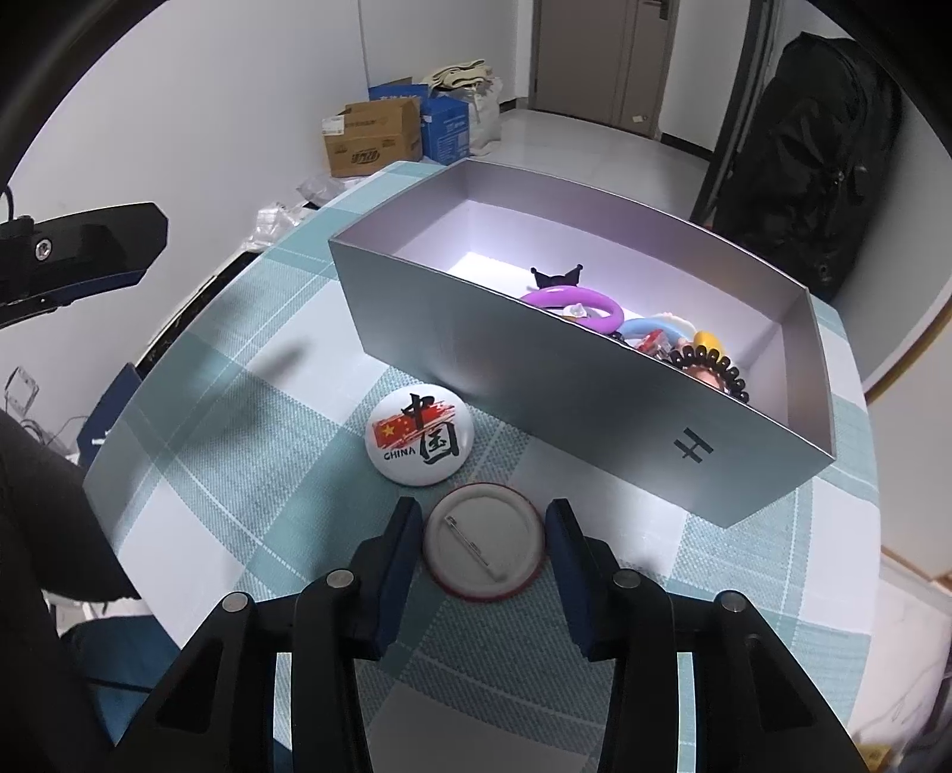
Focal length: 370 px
1. i want the round pin badge @ (x=417, y=436) where the box @ (x=454, y=245) is. how far left/right, up/down and forward/back in camera terms? [centimeters] Positive means left and down and forward.
-0.8, -10.2, 5.3
2. Does the width of the round pin badge fall short of 2.7 centimeters?
No.
